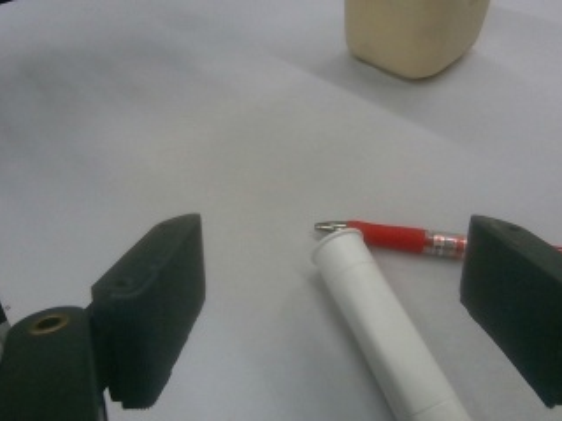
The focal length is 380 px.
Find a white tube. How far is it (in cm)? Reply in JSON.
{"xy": [418, 392], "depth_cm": 13.5}
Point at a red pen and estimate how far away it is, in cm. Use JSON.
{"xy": [415, 241], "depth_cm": 18.5}
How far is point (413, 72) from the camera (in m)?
0.27
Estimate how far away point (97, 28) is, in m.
0.37
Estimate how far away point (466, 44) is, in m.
0.28
